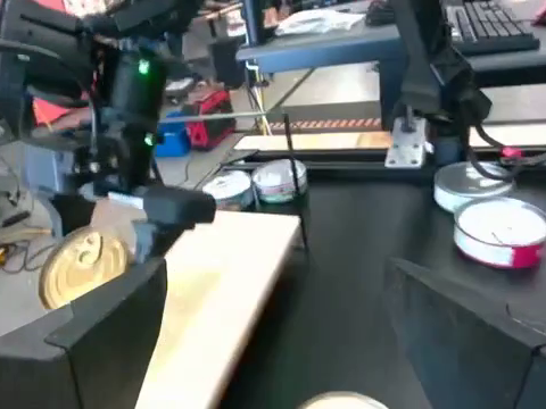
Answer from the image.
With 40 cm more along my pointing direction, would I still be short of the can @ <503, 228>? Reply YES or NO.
NO

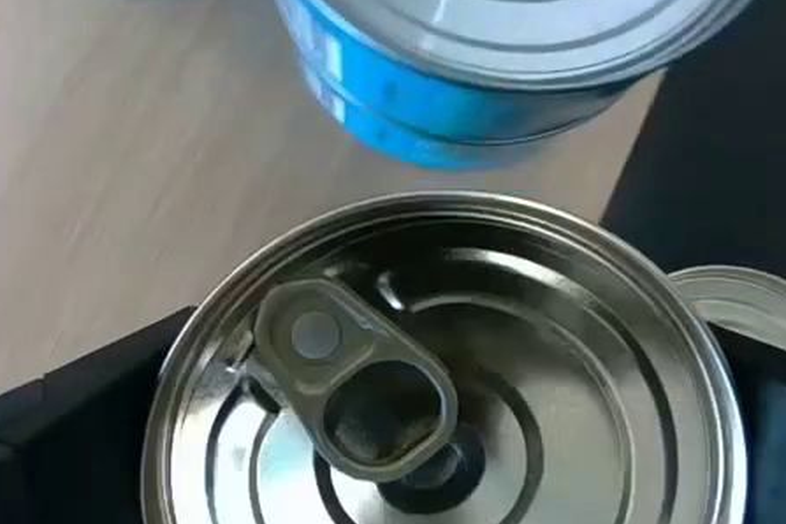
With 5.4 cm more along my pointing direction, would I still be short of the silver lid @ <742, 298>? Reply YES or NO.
NO

